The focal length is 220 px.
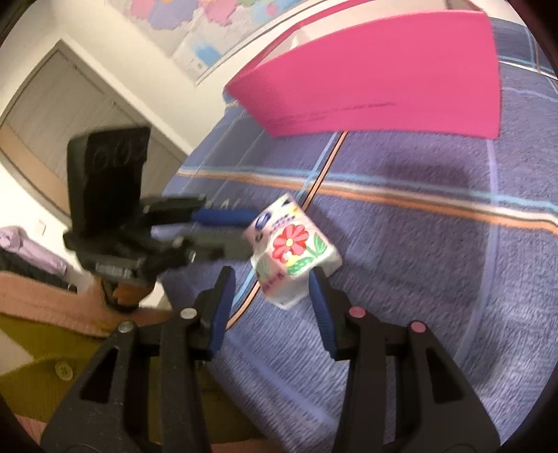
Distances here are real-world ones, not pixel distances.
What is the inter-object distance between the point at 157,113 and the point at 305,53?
142.6cm

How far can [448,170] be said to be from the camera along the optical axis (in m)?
0.118

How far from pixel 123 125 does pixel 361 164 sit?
5.013 feet

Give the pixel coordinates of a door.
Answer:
[70,115]

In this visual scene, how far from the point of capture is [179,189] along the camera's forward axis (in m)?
0.449

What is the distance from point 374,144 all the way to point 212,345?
202 millimetres

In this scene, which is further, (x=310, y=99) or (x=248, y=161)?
(x=248, y=161)

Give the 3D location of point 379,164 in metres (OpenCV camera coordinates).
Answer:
(0.092, -0.046, 0.164)

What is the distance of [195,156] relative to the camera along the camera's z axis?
1.699 feet

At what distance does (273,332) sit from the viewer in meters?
0.142

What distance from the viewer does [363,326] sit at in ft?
0.222

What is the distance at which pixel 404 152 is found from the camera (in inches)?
6.03

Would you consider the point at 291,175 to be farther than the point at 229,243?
Yes

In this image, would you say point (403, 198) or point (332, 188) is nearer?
point (403, 198)

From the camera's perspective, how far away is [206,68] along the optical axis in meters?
0.571

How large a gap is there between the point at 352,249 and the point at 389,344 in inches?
3.37

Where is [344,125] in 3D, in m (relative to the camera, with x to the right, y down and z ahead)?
(0.072, -0.092, 0.192)

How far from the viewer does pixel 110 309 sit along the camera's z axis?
0.182 meters
